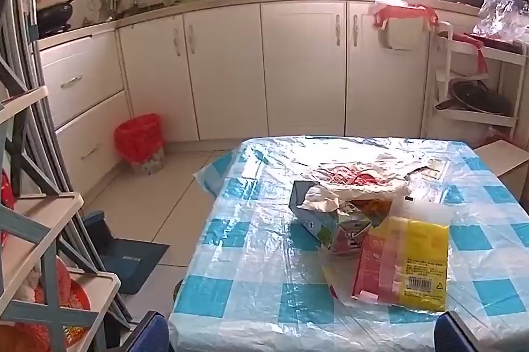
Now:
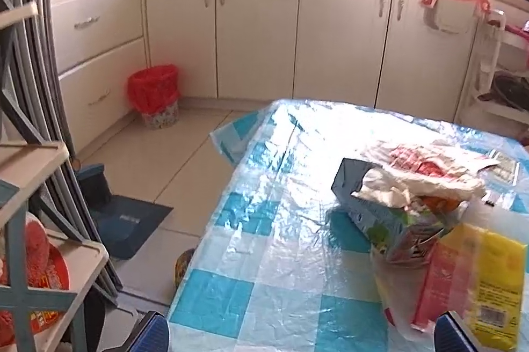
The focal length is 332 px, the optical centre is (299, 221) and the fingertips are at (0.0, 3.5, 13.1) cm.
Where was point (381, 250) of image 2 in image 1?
[328, 246]
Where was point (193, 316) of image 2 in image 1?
[190, 306]
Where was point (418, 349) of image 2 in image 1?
[357, 313]
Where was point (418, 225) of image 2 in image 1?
[348, 222]
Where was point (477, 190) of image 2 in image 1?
[400, 189]
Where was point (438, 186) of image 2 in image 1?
[364, 191]
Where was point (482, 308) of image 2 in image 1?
[409, 279]
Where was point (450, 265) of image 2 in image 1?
[379, 250]
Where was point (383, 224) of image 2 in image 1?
[326, 226]
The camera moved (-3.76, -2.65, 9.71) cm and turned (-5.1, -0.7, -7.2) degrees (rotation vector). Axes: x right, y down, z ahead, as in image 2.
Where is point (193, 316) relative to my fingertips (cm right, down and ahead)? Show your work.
Same point in image 1: (190, 306)
Lens distortion: small
With the camera's turn undone = (190, 306) rotated by (5.1, 0.7, 7.2) degrees = (188, 261)
Parallax in y = 261 − 316 = -55 px
Pixels from centre = 261 − 221 = 40 px
Depth = (focal length × move down − pixels from centre × move ahead) / parallax = (332 × (-2.65) − 40 × 9.71) / (-55) = (-879.8 − 388.4) / (-55) = -1268.2 / (-55) = 23.1 cm
Right of the camera ≈ -7.9 cm
Down from the camera ≈ 7.0 cm
Offset = (right, down, depth) − fingertips = (-7.9, 7.0, 23.1) − (0.0, 3.5, 13.1) = (-7.9, 3.5, 10.0) cm
Between the fingers? no
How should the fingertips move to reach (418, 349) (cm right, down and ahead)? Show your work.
Same point in image 1: (357, 313)
Lens distortion: too large to triangulate
Estimated depth ≈ 22.5 cm
Right of the camera ≈ 8.9 cm
Down from the camera ≈ 9.6 cm
Offset = (right, down, depth) − fingertips = (8.9, 9.6, 22.5) − (0.0, 3.5, 13.1) = (8.9, 6.1, 9.4) cm
Between the fingers? no
